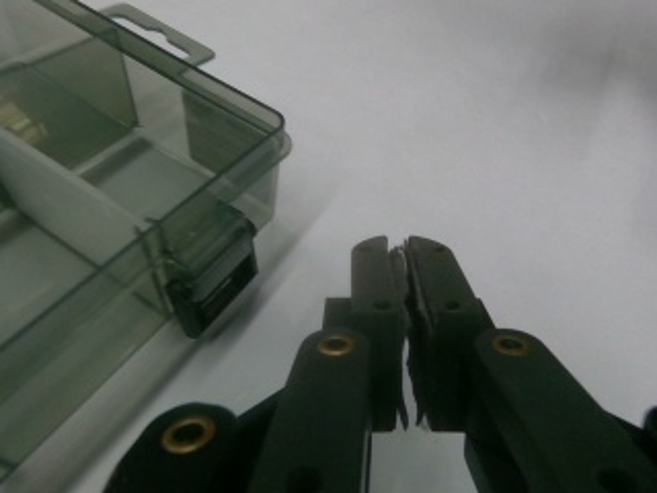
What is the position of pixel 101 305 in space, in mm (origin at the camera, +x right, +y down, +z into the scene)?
(-45, 12, 91)

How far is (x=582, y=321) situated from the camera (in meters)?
0.149

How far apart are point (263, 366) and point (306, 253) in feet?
0.133

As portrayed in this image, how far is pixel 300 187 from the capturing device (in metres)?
0.165

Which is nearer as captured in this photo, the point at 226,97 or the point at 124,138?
the point at 226,97

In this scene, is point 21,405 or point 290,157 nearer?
point 21,405

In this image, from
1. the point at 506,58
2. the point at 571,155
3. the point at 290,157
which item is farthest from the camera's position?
the point at 506,58

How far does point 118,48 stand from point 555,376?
14.7 centimetres

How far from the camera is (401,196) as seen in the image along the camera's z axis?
0.560 feet

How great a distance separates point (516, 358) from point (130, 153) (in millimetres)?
146

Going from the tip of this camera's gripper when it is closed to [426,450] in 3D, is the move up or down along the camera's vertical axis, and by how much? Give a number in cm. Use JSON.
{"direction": "down", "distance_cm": 4.7}

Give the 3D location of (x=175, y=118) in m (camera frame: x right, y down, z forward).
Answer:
(-0.050, -0.042, 0.149)

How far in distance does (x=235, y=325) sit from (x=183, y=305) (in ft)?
0.081

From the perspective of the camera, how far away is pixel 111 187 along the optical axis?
0.497 feet

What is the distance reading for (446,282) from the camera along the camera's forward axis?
8.5 cm

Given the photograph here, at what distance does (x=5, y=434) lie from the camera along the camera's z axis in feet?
0.294

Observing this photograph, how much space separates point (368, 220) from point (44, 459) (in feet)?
0.371

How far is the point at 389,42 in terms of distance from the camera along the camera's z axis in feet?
0.761

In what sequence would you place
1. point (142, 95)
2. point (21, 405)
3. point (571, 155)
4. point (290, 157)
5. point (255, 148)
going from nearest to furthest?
1. point (21, 405)
2. point (255, 148)
3. point (142, 95)
4. point (290, 157)
5. point (571, 155)

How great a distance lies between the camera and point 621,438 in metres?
0.050

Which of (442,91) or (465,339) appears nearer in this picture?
(465,339)

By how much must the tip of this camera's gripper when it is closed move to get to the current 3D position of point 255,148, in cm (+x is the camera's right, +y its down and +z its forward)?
(-3.5, -3.2, 0.0)

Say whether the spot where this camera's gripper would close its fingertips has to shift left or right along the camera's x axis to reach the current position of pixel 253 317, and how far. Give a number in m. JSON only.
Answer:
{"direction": "left", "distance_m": 0.038}

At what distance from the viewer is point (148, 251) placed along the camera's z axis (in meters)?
0.096

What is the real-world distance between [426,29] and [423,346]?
0.220 metres

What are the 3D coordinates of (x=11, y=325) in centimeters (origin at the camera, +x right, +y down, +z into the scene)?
(-8.3, 2.1, 12.1)

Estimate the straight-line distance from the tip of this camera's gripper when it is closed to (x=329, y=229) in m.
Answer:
0.049
